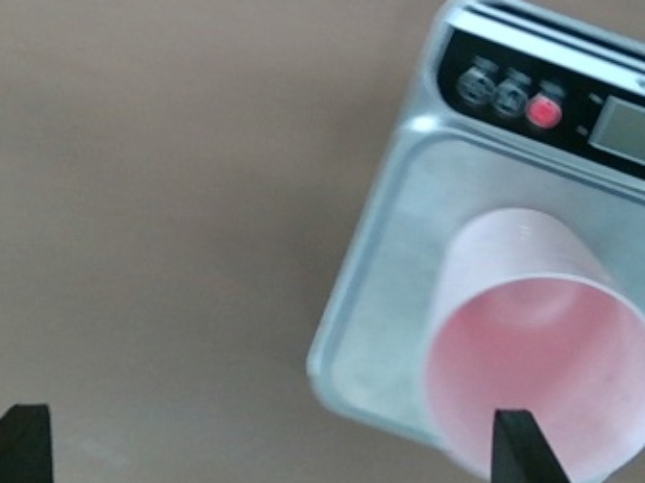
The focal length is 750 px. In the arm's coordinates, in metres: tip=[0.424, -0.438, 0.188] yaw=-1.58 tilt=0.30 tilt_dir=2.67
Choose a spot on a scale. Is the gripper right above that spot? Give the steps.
Scale: at (540, 110)
Spot straight below the gripper: (353, 139)
Gap right in the image ≈ 0.077 m
Gap up in the image ≈ 0.022 m
Image right, in the arm's axes = (cos(yaw), sin(yaw)) = (cos(-1.58), sin(-1.58)) = (-0.009, -1.000)
Image up, in the arm's axes = (-sin(yaw), cos(yaw)) = (1.000, -0.009)
Move = gap right × image right + gap up × image up = 0.077 × (-0.009, -1.000) + 0.022 × (1.000, -0.009) = (0.021, -0.077) m
New position = tip + move = (0.424, -0.438) + (0.021, -0.077) = (0.445, -0.515) m
Distance to move = √(0.021² + (-0.077)²) = 0.080 m
Lined up (within 0.02 m)? 0.080 ≥ 0.02, so no
